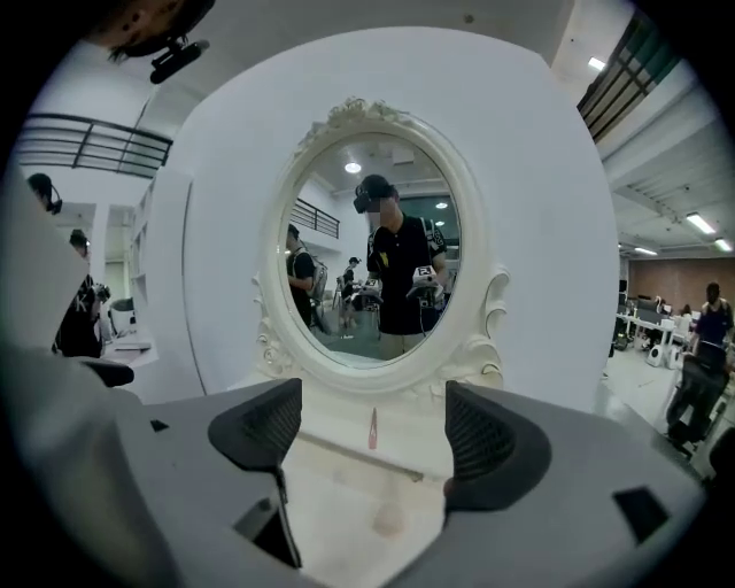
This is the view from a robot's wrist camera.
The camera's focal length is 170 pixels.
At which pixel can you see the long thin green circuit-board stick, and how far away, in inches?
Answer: Not in this picture.
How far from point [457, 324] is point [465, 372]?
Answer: 4.1 inches.
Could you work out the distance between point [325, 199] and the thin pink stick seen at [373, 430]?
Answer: 22.9 inches.
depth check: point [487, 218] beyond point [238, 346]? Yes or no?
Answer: No.
